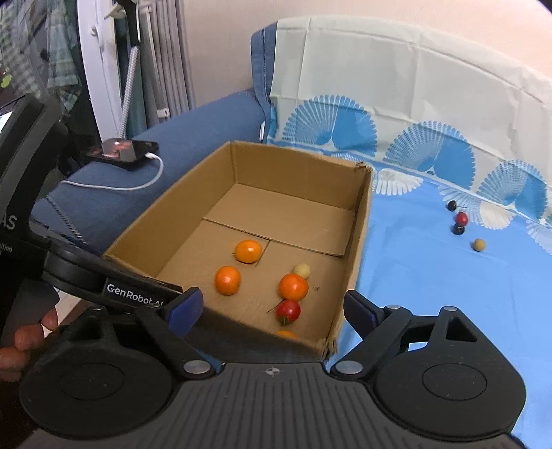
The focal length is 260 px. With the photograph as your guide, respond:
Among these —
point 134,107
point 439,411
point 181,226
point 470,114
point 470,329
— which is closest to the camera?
point 439,411

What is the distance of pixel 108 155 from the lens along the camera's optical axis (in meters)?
0.385

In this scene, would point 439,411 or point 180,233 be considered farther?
point 180,233

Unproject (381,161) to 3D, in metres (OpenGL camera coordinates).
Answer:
(0.295, 0.192, -0.649)

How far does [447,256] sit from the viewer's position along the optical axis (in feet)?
1.383

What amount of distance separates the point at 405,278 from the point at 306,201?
242 millimetres

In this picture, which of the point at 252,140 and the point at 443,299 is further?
the point at 252,140

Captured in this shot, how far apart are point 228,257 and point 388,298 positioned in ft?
0.856

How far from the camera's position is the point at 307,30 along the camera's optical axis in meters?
0.552

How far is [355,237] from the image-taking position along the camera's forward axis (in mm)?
365

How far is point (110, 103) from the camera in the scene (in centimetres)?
86.9

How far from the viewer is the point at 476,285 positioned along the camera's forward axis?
14.37 inches

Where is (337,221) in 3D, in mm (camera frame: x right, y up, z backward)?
(117, 18, -467)

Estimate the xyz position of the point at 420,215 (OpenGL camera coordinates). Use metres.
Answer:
(0.326, 0.038, -0.511)

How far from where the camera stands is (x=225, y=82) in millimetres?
928

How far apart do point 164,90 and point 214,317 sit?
96.0 centimetres

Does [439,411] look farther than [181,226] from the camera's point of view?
No

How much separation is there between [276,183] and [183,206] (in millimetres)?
200

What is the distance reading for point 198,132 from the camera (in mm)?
515

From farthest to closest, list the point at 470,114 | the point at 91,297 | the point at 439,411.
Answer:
1. the point at 470,114
2. the point at 91,297
3. the point at 439,411

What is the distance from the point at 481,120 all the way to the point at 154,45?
1.100m

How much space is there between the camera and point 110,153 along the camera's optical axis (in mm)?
393

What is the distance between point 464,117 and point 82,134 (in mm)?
1772
